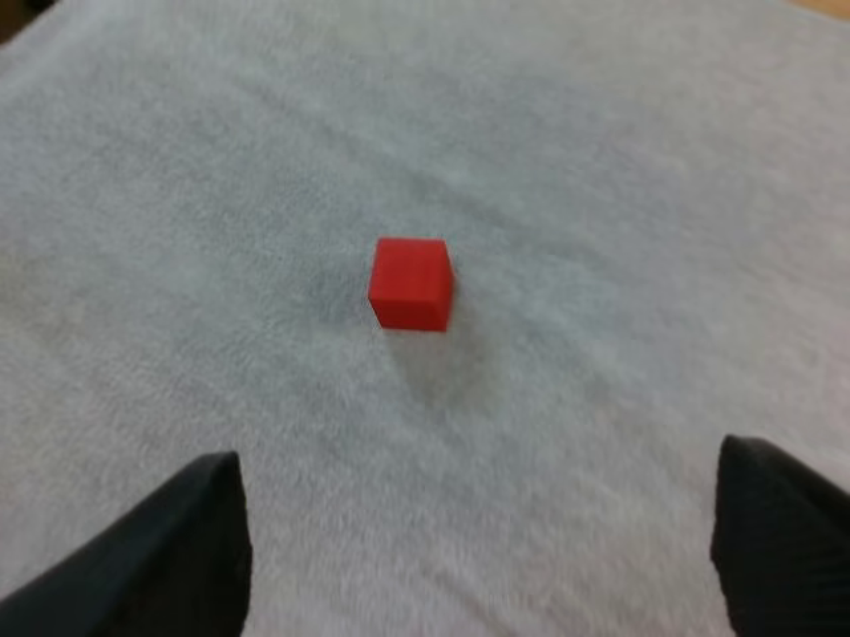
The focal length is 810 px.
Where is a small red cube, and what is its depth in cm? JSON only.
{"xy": [412, 284], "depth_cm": 44.8}
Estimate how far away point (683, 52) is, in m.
0.552
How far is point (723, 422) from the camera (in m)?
0.426
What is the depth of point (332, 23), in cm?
61.6
